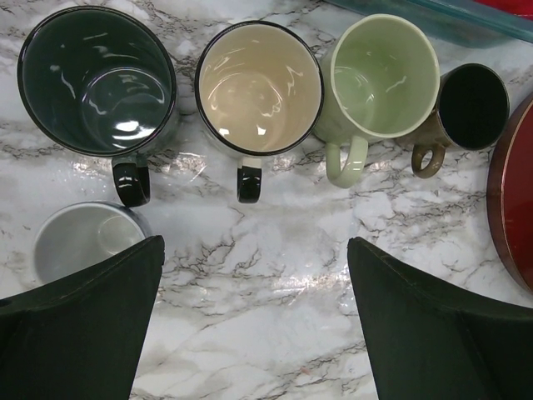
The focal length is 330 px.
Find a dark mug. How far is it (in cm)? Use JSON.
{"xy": [97, 78], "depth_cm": 26.4}
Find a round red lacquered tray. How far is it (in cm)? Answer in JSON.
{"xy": [510, 187], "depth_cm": 36.0}
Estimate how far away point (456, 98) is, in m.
0.289
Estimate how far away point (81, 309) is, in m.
0.085
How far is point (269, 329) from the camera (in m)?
0.319
